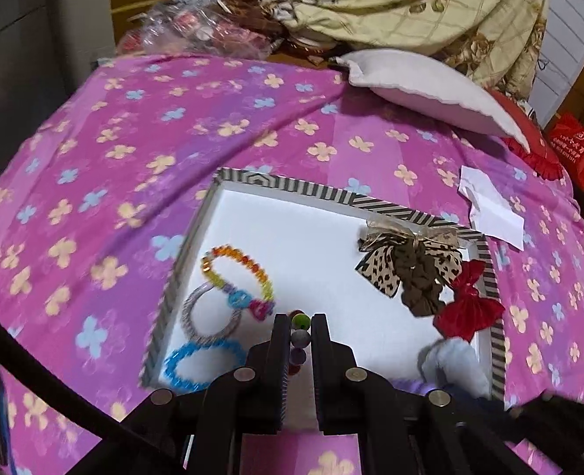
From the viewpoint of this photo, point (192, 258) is 0.247 meters away.
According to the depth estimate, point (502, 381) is 0.180 meters from the camera.
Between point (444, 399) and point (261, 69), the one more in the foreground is point (444, 399).
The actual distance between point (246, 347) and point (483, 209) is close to 0.382 meters.
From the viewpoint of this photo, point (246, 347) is 0.215 meters away.
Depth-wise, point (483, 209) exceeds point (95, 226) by 0.088 meters.
